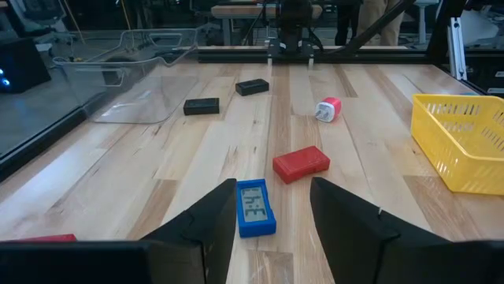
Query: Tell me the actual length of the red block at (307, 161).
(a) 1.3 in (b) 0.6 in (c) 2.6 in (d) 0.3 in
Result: c
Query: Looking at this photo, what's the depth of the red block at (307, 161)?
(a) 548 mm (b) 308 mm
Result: b
